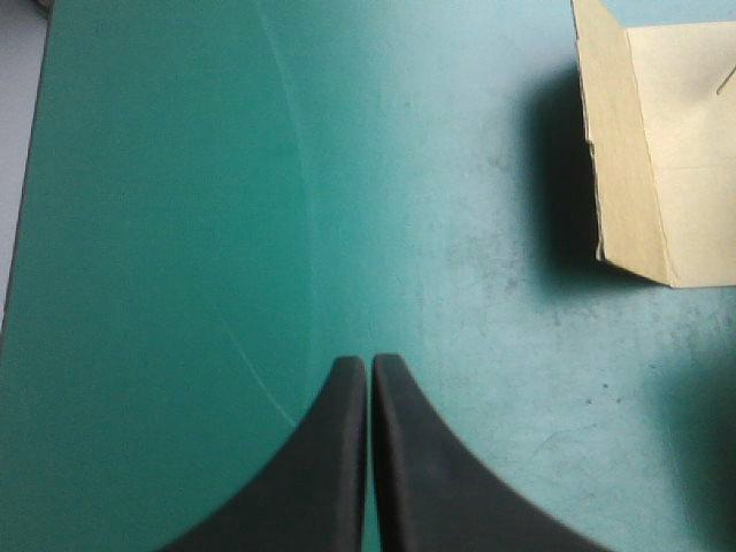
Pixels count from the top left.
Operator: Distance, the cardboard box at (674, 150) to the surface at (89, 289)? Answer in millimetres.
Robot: 380 mm
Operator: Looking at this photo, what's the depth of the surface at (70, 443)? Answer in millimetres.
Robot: 340 mm
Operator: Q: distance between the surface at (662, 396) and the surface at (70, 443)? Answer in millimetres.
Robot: 346 mm
